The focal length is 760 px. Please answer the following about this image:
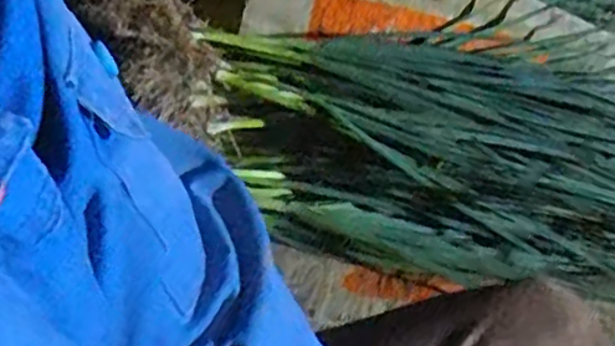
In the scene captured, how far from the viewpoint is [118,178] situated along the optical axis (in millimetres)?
291

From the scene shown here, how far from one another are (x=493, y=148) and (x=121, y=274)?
25.35 inches

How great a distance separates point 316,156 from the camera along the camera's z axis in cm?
91.4

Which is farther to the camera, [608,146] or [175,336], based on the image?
[608,146]

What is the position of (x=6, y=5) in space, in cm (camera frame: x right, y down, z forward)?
(-9.3, -5.2, 24.3)

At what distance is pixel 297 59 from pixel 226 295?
23.74 inches

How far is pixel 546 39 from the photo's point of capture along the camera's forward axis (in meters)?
1.005

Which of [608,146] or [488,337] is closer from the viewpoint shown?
[488,337]

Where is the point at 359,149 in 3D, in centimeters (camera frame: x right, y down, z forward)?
(6.1, -2.7, 88.6)

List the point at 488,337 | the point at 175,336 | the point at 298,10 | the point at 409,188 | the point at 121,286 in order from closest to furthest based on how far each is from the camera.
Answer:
1. the point at 121,286
2. the point at 175,336
3. the point at 488,337
4. the point at 409,188
5. the point at 298,10

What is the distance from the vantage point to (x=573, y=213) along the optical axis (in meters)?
0.836

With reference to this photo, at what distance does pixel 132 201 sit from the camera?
0.302 meters

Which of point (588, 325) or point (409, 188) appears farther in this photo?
point (409, 188)

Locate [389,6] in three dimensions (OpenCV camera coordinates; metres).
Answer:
(0.109, -0.221, 1.003)

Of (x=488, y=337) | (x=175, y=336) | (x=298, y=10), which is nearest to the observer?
(x=175, y=336)

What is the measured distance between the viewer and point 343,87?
0.920 metres

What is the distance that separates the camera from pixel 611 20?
1152 mm

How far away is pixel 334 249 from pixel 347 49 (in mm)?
254

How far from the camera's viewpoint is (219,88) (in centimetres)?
93.7

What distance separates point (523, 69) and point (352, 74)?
0.743ft

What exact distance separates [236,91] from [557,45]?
43.2 centimetres

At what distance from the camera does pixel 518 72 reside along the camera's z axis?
0.967 meters
